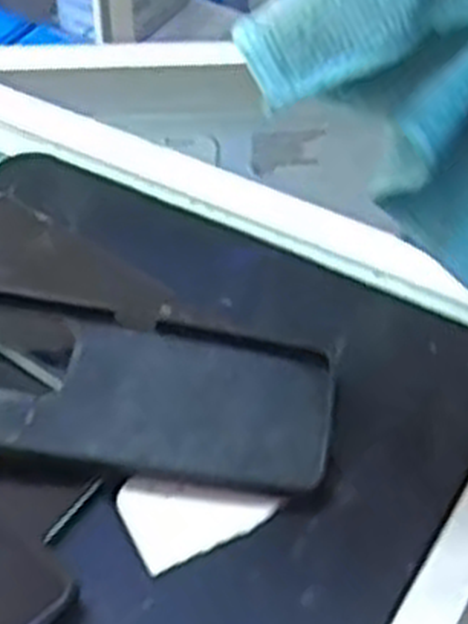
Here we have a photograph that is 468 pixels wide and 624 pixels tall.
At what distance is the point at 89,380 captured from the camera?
1.535 ft

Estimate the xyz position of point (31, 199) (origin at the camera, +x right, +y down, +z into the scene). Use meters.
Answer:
(-0.102, -0.056, 0.566)

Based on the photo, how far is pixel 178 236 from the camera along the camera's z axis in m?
0.56

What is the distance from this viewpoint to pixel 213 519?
433mm

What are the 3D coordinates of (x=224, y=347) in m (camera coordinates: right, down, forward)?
(-0.004, 0.016, 0.480)

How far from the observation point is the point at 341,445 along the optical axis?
0.46 metres

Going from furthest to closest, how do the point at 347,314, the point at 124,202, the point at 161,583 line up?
the point at 124,202, the point at 347,314, the point at 161,583

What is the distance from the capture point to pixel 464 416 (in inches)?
18.57

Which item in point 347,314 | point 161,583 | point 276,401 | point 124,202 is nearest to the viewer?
point 161,583

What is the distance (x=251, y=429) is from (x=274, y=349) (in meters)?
0.04

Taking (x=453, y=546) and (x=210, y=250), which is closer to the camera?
(x=453, y=546)

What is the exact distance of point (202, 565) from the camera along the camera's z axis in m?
0.42

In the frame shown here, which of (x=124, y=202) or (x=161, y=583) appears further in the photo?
(x=124, y=202)

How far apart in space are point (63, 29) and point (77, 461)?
1.21 metres

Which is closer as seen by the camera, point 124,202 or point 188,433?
point 188,433

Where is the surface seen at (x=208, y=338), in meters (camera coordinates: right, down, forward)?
(-0.011, 0.012, 0.483)

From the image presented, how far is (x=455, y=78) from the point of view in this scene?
0.32m

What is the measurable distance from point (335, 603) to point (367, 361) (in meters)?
0.13

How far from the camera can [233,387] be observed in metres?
0.47

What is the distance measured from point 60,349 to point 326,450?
12.8 centimetres

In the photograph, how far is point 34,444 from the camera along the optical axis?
1.427 feet

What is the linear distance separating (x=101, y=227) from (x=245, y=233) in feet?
0.24

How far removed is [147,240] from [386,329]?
130mm
